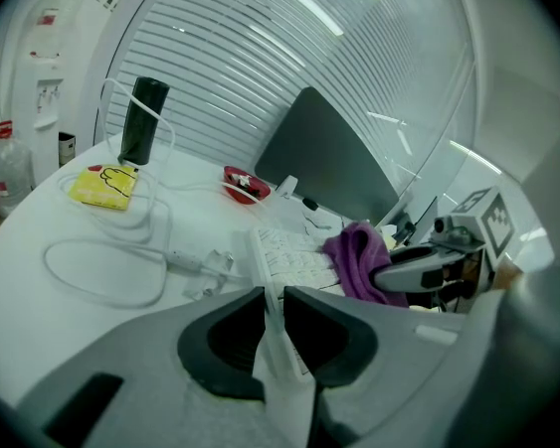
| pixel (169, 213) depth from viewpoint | 14.3 cm. |
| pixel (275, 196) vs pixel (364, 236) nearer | Pixel (364, 236). |
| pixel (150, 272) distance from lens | 9.2 cm. |
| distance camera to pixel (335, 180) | 44.5 cm. |
